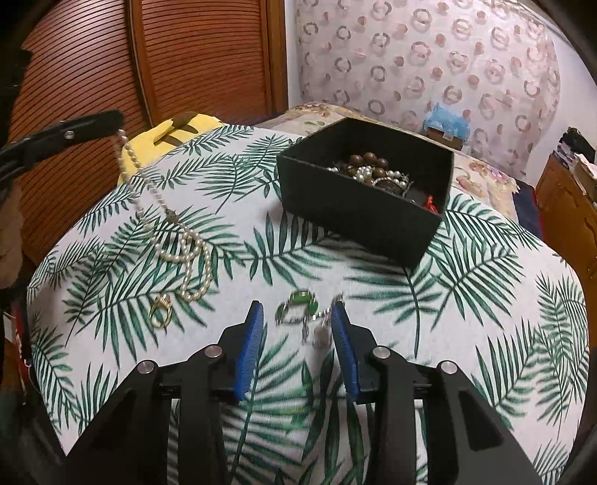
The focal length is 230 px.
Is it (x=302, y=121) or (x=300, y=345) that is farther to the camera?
(x=302, y=121)

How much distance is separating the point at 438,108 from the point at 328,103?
1.012 metres

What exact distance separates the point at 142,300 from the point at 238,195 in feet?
0.455

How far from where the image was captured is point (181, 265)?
0.173 meters

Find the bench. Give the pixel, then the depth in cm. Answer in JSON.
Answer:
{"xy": [466, 317], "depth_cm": 13.1}

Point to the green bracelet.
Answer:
(298,304)

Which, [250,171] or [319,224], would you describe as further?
[250,171]

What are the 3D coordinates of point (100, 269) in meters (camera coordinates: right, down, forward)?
(-0.204, 0.019, 0.172)

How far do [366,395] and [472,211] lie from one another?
24.3cm

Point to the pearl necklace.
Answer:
(186, 254)

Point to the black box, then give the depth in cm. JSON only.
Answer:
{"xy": [358, 223], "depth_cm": 16.4}

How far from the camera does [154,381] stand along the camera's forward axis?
5.8 cm

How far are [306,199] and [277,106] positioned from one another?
1.315 metres

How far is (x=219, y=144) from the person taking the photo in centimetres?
32.4

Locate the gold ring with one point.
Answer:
(161, 313)

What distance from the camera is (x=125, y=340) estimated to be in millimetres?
129

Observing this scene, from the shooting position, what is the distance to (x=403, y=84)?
1.335m

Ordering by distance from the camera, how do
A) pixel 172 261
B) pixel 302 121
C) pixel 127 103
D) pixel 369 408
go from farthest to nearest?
pixel 302 121, pixel 127 103, pixel 172 261, pixel 369 408

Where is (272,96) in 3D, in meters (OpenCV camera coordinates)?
(-0.143, -0.910, 1.120)

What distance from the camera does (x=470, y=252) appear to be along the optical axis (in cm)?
16.8

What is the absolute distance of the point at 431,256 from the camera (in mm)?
168

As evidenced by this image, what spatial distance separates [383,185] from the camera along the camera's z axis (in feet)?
0.606
